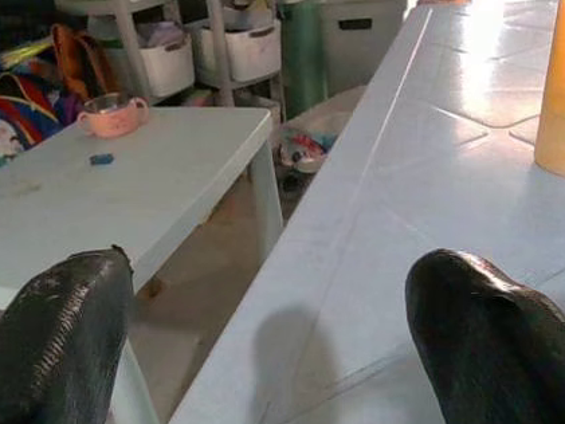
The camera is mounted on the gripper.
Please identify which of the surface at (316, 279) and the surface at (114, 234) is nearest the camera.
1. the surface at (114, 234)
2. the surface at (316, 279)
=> 2.
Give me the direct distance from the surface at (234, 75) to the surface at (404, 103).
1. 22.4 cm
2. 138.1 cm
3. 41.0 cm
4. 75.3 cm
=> 2.
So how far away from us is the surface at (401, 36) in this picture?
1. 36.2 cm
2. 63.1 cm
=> 2.
